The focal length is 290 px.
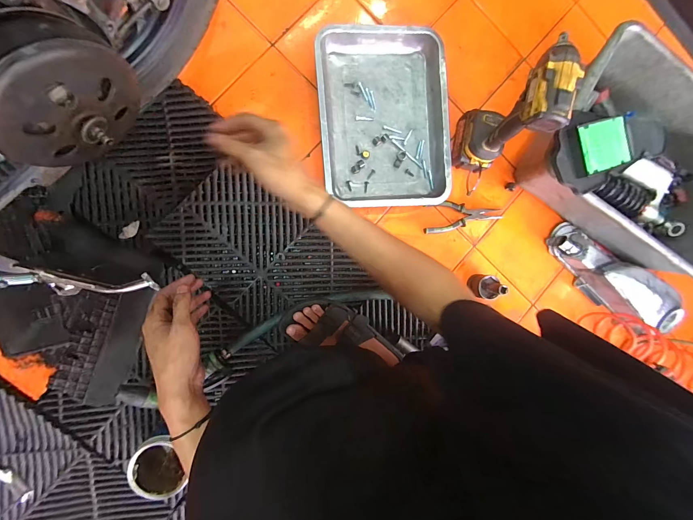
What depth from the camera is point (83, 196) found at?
0.537m

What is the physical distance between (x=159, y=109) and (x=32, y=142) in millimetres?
361

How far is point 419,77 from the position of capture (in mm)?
622

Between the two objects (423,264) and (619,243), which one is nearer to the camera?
(423,264)

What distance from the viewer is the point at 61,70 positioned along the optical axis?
0.233 metres

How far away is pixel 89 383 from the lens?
1.760ft

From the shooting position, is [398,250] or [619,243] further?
[619,243]

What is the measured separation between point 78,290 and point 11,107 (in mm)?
432

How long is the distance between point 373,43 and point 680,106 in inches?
25.57

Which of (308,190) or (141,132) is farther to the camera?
(141,132)

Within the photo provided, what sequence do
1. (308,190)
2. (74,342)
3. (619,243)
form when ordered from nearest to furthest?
1. (308,190)
2. (74,342)
3. (619,243)

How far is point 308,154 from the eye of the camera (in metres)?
0.583

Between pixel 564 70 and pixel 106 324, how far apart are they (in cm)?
84.4

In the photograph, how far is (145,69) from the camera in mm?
435

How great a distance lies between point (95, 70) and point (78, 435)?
2.041 ft

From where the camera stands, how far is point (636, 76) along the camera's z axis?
589 mm

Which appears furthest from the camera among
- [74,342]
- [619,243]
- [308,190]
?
[619,243]

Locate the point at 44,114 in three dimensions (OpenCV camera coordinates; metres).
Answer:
(-0.252, -0.122, 0.243)

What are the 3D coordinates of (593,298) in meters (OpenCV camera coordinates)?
(0.582, 0.090, 0.687)

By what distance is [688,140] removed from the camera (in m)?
0.647

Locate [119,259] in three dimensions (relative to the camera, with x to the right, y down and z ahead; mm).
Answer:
(-420, -1, 540)

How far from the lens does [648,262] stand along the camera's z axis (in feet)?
2.061

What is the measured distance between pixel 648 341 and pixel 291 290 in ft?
2.509
